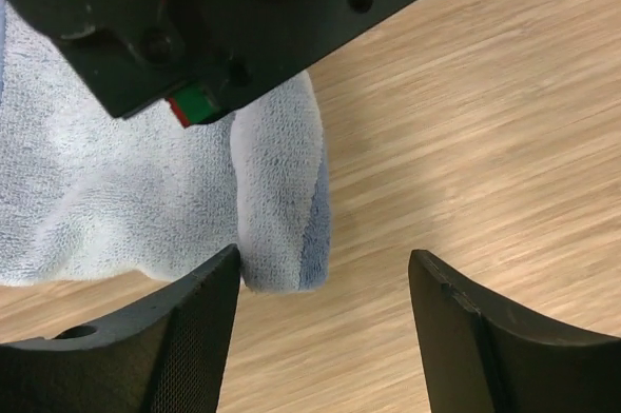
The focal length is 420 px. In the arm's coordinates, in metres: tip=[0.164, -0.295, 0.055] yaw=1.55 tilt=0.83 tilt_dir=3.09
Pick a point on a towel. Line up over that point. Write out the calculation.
Towel: pixel (107, 196)
Going straight down, the gripper lands at: (326, 244)
Gap right in the image ~ -0.096 m
Gap up in the image ~ 0.022 m
Image right, in the arm's axes = (cos(yaw), sin(yaw)) = (cos(1.55), sin(1.55)) = (0.021, 1.000)
Image up, in the arm's axes = (-sin(yaw), cos(yaw)) = (-1.000, 0.021)
Move = gap right * image right + gap up * image up = -0.096 * (0.021, 1.000) + 0.022 * (-1.000, 0.021) = (-0.024, -0.096) m
Target = tip + move = (0.164, -0.295) + (-0.024, -0.096) = (0.140, -0.391) m
Length of the move = sqrt((-0.024)**2 + (-0.096)**2) = 0.099 m
Lined up before the move (within 0.02 m)? 0.099 >= 0.02, so no
